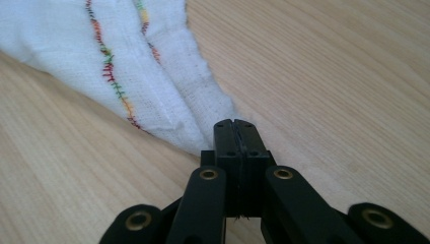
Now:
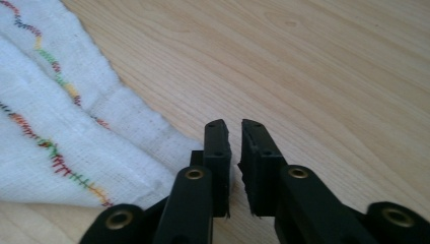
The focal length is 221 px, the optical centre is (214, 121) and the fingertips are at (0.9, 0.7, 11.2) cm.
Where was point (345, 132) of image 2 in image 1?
[408, 72]
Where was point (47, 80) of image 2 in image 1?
[130, 5]
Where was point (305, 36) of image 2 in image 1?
out of view
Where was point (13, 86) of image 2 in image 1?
[105, 0]
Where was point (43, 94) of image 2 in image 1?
[122, 14]
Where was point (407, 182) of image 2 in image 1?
out of view
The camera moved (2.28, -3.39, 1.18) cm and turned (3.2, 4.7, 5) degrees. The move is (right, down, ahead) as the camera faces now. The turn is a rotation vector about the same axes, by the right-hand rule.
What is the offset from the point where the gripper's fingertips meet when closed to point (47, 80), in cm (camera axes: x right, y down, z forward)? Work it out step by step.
Match in image 1: (130, 5)
Lens distortion: small
With the camera's turn undone = (130, 5) rotated by (-3.2, -4.7, -5) degrees = (102, 25)
Disparity in x = 102 - 47 = 55 px
Pixels from centre = 102 - 214 = -112 px
Depth = (focal length * move right - pixels from centre * move ahead) / disparity = (221 * 2.28 - (-112) * 1.18) / 55 = (503.88 - (-132.16)) / 55 = 636.04 / 55 = 11.6 cm
Right of the camera = (x - centre x) * depth / focal length = (47 - 214) * 11.6 / 221 = -8.8 cm
Down from the camera = (y - centre y) * depth / focal length = (80 - 121) * 11.6 / 221 = -2.2 cm
From the fingertips = (right, down, depth) - fingertips = (-8.8, -2.2, 11.6) - (0.9, 0.7, 11.2) = (-9.7, -2.9, 0.4) cm
Would the fingertips close on that exact spot? no
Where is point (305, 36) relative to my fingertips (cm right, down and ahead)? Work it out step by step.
Match in image 1: out of view, so can't triangulate
Estimated depth ~ 17.7 cm
Right of the camera = (x - centre x) * depth / focal length = (305 - 214) * 17.7 / 221 = 7.3 cm
Down from the camera = (y - centre y) * depth / focal length = (36 - 121) * 17.7 / 221 = -6.8 cm
From the fingertips = (right, down, depth) - fingertips = (7.3, -6.8, 17.7) - (0.9, 0.7, 11.2) = (6.4, -7.5, 6.5) cm
Would the fingertips close on that exact spot? no
